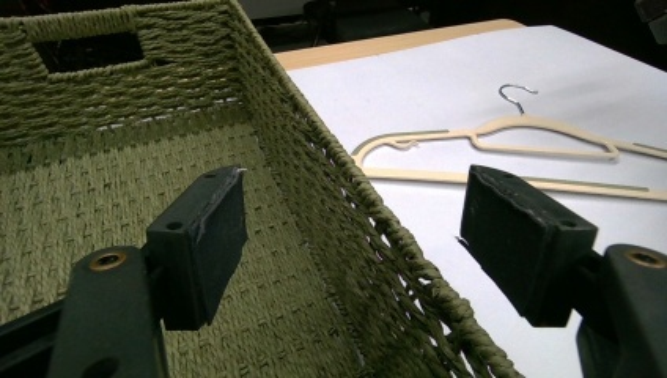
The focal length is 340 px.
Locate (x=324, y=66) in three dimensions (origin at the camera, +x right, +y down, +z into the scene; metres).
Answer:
(-0.013, -0.174, 0.485)

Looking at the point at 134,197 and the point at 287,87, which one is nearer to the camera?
the point at 287,87

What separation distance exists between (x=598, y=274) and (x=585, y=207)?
30.8 centimetres

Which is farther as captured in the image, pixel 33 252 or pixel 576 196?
pixel 576 196

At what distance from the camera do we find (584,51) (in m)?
0.571

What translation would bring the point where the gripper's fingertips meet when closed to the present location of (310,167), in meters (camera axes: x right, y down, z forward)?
(-0.019, -0.009, 0.106)

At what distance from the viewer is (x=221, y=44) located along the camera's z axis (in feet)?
1.118

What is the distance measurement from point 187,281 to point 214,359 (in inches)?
6.28

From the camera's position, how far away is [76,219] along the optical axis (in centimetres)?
27.1

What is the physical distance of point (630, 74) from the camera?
516 mm

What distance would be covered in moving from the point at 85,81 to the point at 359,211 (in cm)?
30.4

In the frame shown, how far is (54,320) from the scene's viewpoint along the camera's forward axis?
0.205 feet

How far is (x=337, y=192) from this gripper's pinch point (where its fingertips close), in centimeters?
7.5

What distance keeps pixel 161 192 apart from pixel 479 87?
0.413 m

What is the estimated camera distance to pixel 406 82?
46.5 cm

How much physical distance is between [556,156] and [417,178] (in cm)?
16.7

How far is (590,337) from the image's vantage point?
0.226 ft

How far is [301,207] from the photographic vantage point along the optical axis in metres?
0.258

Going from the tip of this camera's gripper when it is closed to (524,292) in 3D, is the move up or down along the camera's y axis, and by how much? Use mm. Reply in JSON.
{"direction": "down", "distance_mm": 29}

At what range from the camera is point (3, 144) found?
1.044ft

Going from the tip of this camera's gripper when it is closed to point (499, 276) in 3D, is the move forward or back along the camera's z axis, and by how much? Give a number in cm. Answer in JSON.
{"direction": "back", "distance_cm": 1.9}

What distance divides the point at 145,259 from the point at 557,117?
1.589ft

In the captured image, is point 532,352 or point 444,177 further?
point 444,177

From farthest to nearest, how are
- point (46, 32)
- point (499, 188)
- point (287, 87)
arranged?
point (46, 32)
point (287, 87)
point (499, 188)

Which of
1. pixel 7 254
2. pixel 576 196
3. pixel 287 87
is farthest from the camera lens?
pixel 576 196

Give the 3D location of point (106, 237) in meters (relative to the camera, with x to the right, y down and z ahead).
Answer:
(-0.175, 0.037, 0.261)

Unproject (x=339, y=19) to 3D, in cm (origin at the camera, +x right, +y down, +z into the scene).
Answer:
(1.7, -54.5, 109.5)
